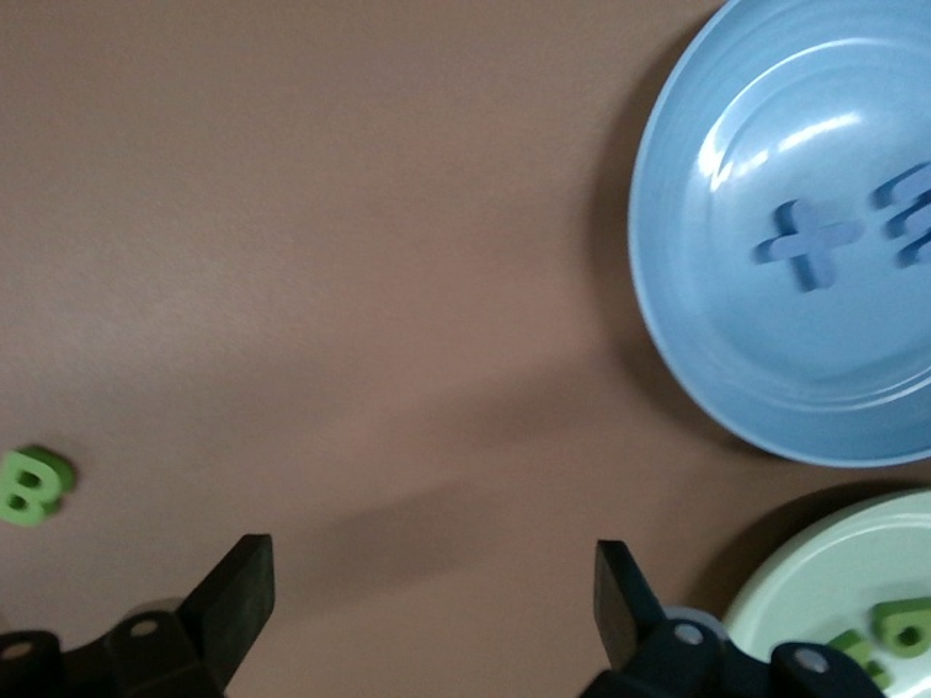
1. Would the plate near (780,221) have to move leftward in the picture to reach its centre?
yes
2. If the plate near (780,221) were pushed a little toward the left edge of the frame, would it get farther from the centre?
no
